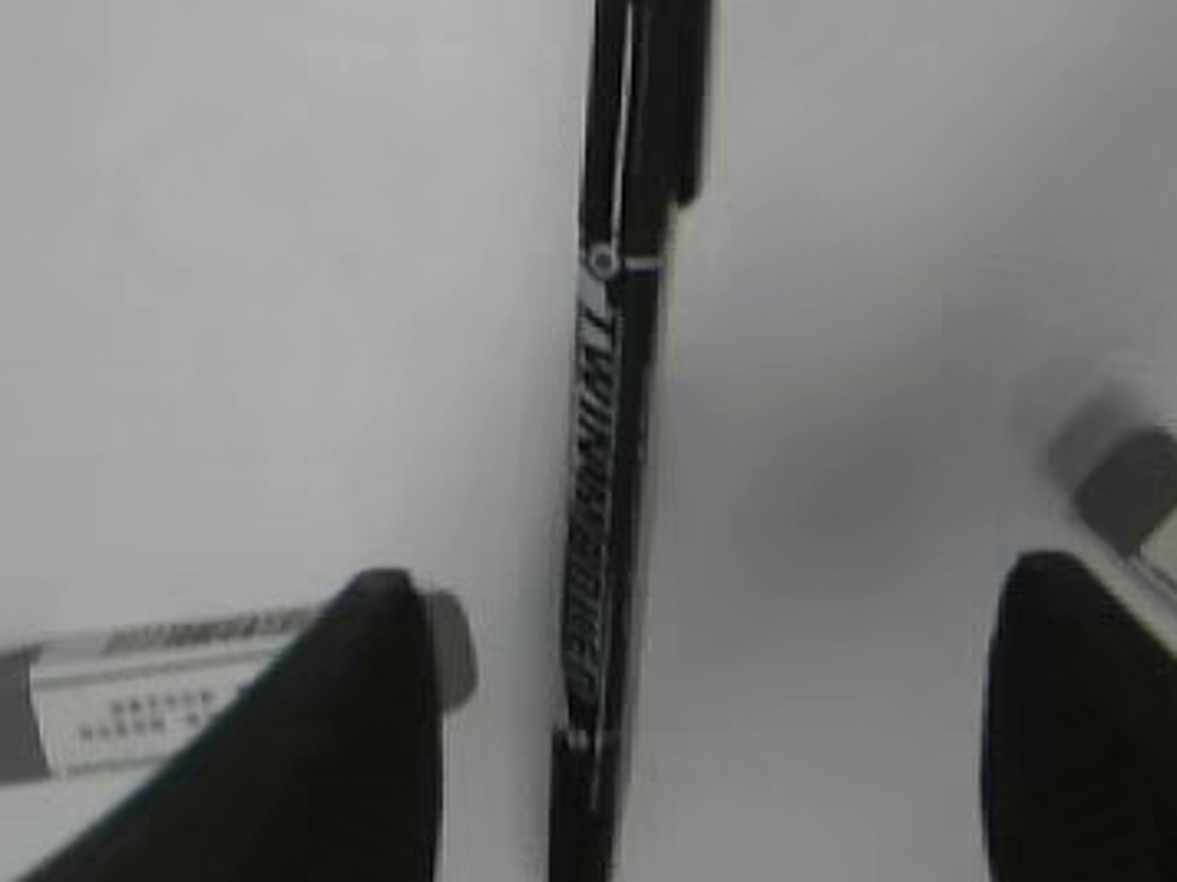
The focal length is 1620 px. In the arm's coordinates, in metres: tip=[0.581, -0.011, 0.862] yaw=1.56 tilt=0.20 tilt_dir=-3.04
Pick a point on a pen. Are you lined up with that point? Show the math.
Pen: pixel (629, 348)
Going straight down, the gripper lands at: (723, 387)
Offset right in the picture ≈ -0.012 m
Offset up in the picture ≈ 0.007 m
Picture right, in the arm's axes = (cos(yaw), sin(yaw)) = (cos(1.56), sin(1.56)) = (0.011, 1.000)
Picture up, in the arm's axes = (-sin(yaw), cos(yaw)) = (-1.000, 0.011)
Move = offset right × picture right + offset up × picture up = -0.012 × (0.011, 1.000) + 0.007 × (-1.000, 0.011) = (-0.007, -0.012) m
New position = tip + move = (0.581, -0.011) + (-0.007, -0.012) = (0.574, -0.023) m
Distance to move = √((-0.007)² + (-0.012)²) = 0.014 m
Lined up (within 0.02 m)? 0.014 < 0.02, so yes
